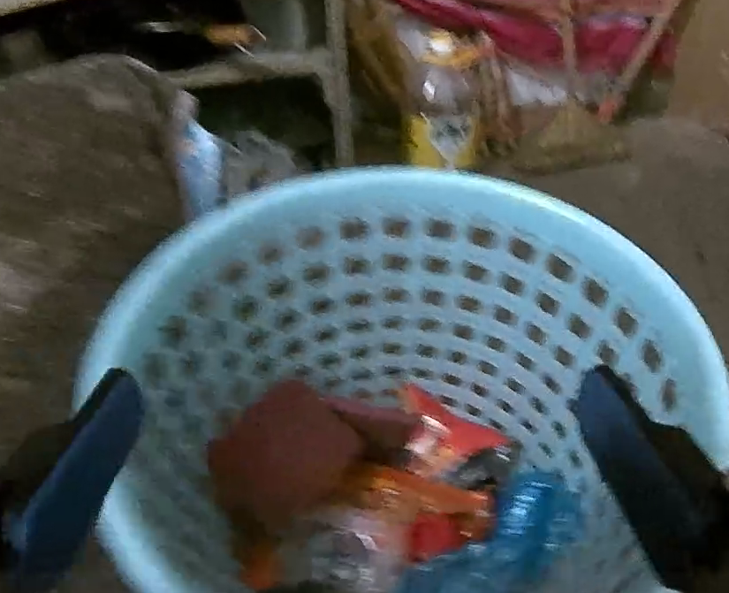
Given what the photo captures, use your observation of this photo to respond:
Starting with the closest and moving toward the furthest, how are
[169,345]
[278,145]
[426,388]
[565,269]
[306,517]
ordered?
[169,345] → [565,269] → [306,517] → [426,388] → [278,145]

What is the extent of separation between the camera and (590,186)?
115.2 cm

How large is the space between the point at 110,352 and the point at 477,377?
0.770 feet

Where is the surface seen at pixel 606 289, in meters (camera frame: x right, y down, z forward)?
(0.120, -0.001, 0.252)

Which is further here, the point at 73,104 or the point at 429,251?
the point at 73,104

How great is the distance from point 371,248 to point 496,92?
41.28 inches

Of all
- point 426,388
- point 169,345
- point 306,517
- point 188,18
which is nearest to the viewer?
point 169,345

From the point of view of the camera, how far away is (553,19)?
115.6cm

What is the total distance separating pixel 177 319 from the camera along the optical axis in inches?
9.61

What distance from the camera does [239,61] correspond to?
32.17 inches

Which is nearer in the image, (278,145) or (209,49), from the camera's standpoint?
(209,49)

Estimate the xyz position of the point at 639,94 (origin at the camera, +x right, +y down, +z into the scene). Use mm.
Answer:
(786, -545, 1322)

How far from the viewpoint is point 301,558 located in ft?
0.97

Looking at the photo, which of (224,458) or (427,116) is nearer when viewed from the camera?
(224,458)

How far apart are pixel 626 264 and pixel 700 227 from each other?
102.7cm

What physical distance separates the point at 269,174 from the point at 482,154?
488mm

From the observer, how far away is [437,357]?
358mm

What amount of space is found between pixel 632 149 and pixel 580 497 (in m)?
1.24

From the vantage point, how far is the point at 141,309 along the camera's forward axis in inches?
8.59

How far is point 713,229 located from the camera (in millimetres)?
1037

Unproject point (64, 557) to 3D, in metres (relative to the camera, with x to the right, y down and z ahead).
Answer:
(-0.048, 0.045, 0.073)

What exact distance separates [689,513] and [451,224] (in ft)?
0.78

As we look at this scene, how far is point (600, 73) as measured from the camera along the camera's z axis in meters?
1.27
